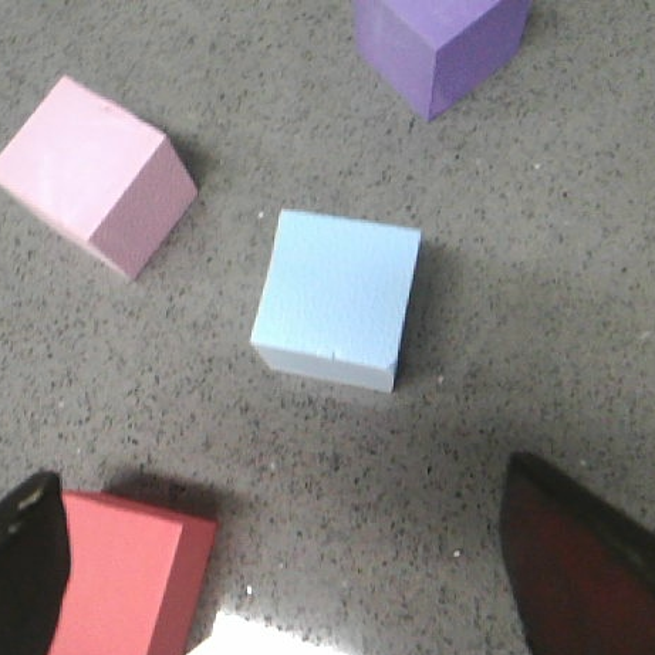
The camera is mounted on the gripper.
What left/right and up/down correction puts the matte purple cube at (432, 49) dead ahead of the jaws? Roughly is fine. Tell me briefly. 2 in right and 3 in up, roughly.
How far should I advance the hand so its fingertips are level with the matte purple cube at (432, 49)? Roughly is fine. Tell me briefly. About 9 in.
